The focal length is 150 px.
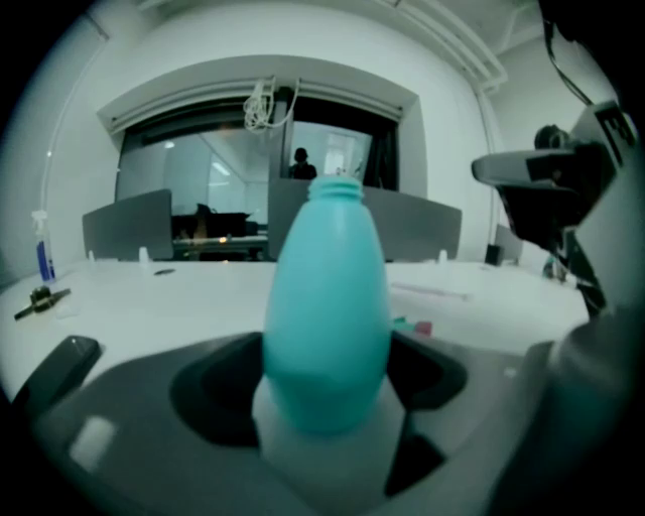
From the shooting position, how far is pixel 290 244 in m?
0.068

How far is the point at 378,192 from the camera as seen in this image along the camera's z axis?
17.54 inches

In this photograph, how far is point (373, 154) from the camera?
101.3cm

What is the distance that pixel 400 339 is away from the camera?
2.53 inches

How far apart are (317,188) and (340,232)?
2.7 cm

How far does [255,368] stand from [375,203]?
1.622 feet

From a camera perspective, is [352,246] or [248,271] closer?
[352,246]

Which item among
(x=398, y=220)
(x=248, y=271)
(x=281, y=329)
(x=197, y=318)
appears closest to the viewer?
(x=281, y=329)

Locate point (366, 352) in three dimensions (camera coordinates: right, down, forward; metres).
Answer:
(0.018, 0.039, 0.056)

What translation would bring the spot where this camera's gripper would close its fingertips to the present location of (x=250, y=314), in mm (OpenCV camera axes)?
(-107, 23, 76)

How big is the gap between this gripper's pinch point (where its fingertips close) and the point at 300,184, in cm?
40.2

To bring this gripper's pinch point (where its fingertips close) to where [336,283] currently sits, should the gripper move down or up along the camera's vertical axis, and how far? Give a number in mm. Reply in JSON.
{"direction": "up", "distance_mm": 44}

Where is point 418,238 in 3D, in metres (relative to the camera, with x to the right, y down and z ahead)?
(0.354, -0.077, 0.513)

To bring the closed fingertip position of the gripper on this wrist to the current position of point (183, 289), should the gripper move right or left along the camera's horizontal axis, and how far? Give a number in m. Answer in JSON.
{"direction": "left", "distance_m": 0.279}

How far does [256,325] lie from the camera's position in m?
0.166

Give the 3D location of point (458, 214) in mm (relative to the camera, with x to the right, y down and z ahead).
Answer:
(587, -196, 525)

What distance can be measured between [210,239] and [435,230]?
155.1cm

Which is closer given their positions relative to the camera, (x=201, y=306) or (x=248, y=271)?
(x=201, y=306)

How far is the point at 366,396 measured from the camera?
0.190 ft

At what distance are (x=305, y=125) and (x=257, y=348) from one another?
1.318 m

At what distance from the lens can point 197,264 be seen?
1.300 ft

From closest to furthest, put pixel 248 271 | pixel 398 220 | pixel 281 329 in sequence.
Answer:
pixel 281 329, pixel 248 271, pixel 398 220

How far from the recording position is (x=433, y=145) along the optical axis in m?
0.637

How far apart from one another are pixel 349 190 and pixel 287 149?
905mm

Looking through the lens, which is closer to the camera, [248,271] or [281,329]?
[281,329]

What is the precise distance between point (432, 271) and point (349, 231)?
501 mm

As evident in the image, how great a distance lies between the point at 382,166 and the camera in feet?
3.163
